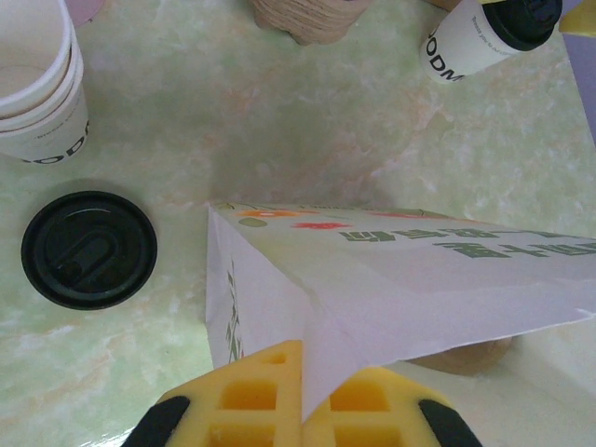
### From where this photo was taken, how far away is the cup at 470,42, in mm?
362mm

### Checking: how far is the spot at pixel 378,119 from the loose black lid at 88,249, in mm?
309mm

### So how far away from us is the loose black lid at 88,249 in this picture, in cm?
26.0cm

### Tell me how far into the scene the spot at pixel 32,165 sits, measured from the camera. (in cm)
28.0cm

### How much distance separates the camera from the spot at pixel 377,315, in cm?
7.8cm

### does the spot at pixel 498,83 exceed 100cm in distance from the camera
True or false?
False

